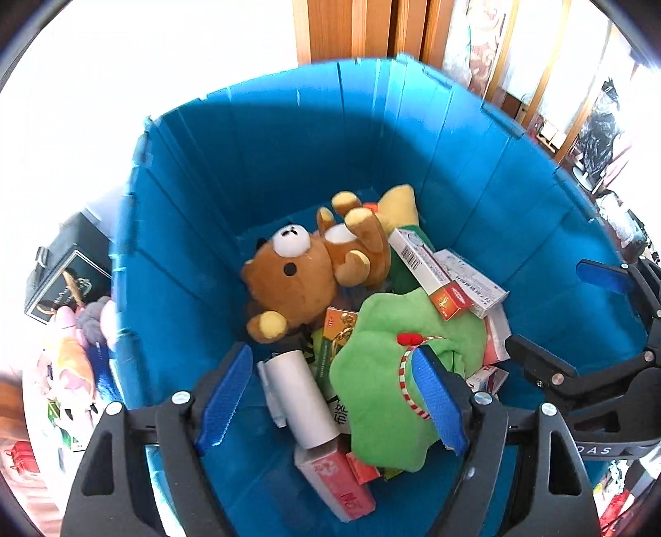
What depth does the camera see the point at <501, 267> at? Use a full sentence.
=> The image puts the point at <501, 267> at a depth of 28.5 cm.
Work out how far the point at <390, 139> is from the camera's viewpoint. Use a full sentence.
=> Along the camera's viewing axis, the point at <390, 139> is 39.7 cm out.
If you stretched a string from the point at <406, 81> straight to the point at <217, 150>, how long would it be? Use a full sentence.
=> As the crow flies, the point at <406, 81> to the point at <217, 150> is 30.9 cm.
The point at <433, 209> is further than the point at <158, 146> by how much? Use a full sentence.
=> The depth gap between the point at <158, 146> and the farther point at <433, 209> is 16.4 cm.
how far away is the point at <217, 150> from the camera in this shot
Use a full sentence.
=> Looking through the camera, the point at <217, 150> is about 31.9 cm away.
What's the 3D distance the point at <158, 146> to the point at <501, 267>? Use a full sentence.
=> A straight line from the point at <158, 146> to the point at <501, 267> would be 45.5 cm long.
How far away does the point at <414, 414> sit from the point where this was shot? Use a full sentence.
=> The distance from the camera to the point at <414, 414> is 21.3 cm.
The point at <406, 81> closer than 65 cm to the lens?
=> Yes.
